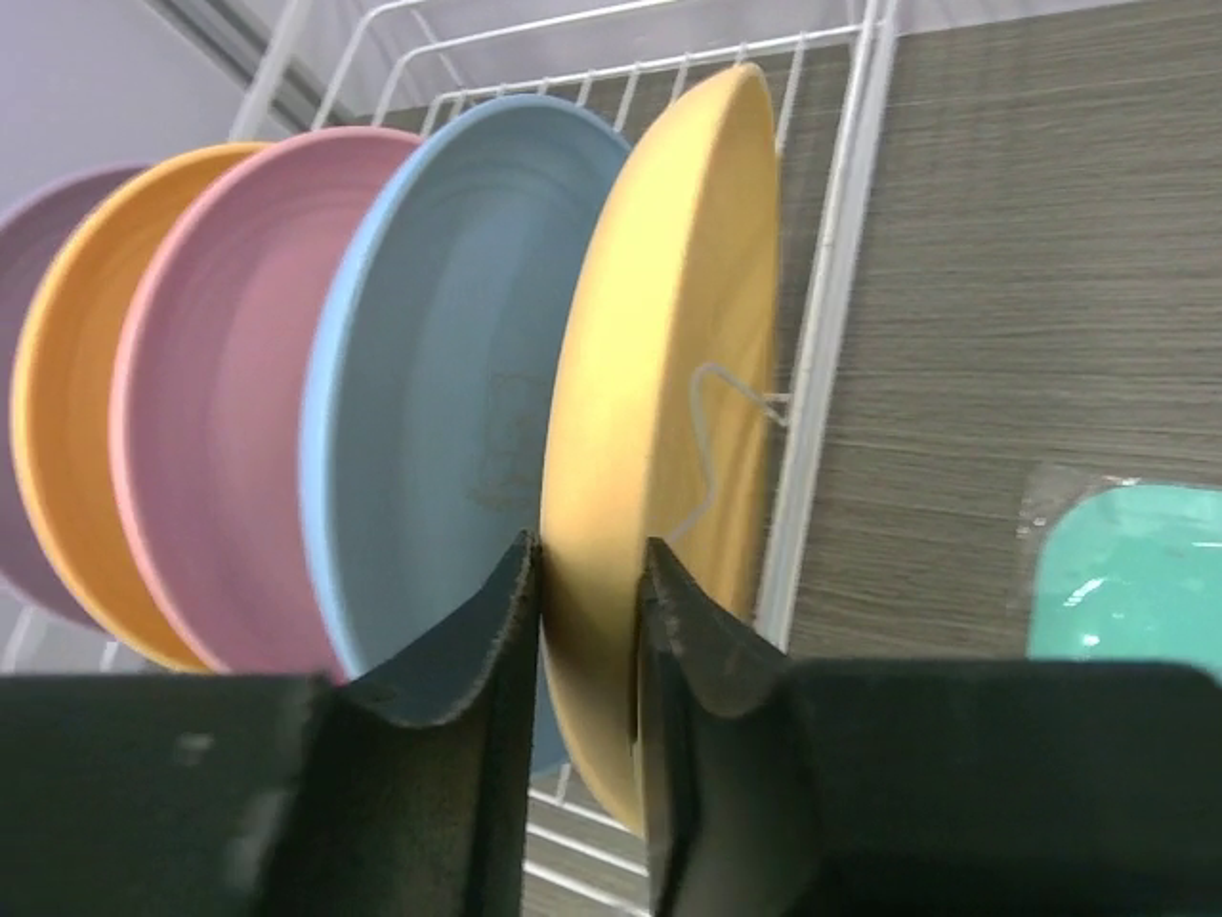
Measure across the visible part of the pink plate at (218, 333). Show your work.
Physical span ≈ 14.0 cm
Edge pixels: (207, 662), (283, 142)
Apparent span = √((283 − 207)² + (662 − 142)²) = 526 px
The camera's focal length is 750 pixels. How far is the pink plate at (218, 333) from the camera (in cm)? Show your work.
Depth = focal length × physical span / apparent span = 750 × 14.0 / 526 = 20.0 cm
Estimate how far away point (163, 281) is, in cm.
18.2
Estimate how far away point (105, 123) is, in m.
0.415
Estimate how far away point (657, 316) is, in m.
0.125
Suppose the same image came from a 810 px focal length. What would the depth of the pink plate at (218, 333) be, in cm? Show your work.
Depth = focal length × physical span / apparent span = 810 × 14.0 / 526 = 21.6 cm
